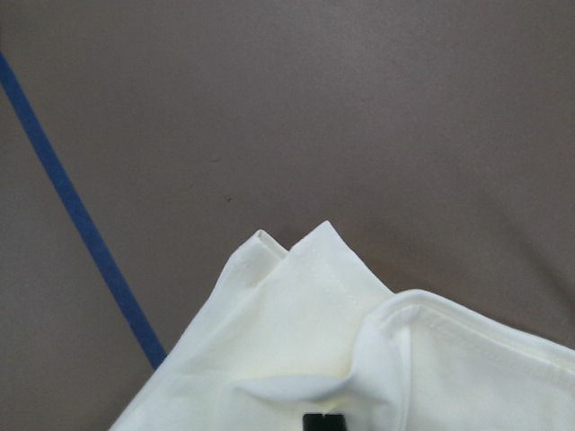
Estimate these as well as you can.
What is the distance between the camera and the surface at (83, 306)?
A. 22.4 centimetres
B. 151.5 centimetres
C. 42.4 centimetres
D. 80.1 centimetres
A
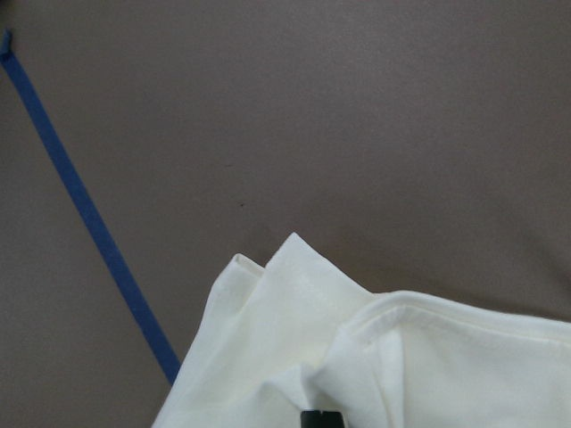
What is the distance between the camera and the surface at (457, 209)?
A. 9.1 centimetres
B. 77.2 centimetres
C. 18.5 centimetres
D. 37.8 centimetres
C
